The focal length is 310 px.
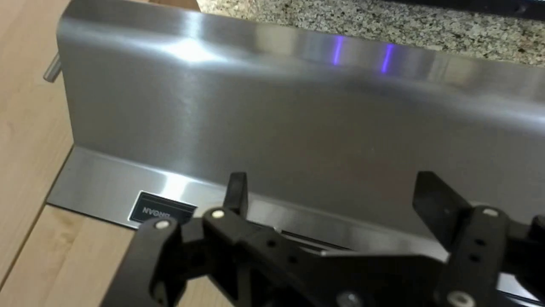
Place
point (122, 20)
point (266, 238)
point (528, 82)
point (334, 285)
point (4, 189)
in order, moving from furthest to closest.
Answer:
1. point (4, 189)
2. point (122, 20)
3. point (528, 82)
4. point (266, 238)
5. point (334, 285)

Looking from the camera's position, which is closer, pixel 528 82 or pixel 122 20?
pixel 528 82

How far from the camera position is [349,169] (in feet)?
0.808

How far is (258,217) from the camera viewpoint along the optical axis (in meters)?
0.305

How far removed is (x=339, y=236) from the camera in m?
0.293

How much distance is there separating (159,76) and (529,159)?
26.2cm

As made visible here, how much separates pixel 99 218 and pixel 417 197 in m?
0.300

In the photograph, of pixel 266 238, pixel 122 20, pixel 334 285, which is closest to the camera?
pixel 334 285

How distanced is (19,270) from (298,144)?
29.7cm

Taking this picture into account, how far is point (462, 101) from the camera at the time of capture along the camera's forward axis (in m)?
0.195

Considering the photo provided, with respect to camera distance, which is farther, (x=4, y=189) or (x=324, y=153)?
(x=4, y=189)

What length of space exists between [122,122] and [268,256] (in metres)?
0.247

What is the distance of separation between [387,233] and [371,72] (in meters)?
0.160

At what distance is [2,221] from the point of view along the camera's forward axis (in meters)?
0.322

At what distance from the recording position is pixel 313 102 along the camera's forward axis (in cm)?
21.3

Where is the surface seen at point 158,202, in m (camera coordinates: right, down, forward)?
(-0.118, 0.049, 0.317)

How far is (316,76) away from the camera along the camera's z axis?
0.675ft

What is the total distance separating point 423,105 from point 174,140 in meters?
0.204

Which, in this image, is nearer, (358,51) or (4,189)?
(358,51)

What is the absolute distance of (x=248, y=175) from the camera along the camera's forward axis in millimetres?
290

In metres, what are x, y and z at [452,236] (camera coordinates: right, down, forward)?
(0.074, 0.034, 0.130)

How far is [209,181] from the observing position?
31.7 centimetres

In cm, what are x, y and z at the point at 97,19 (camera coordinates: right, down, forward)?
(-13.0, -9.8, 22.9)
